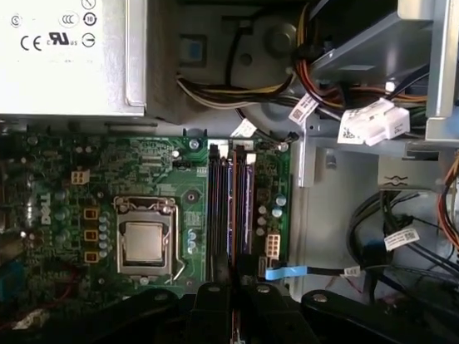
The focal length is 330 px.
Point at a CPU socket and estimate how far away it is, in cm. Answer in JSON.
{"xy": [147, 219], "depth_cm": 26.9}
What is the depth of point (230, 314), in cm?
9.7
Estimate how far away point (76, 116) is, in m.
0.13
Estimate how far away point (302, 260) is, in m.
0.29
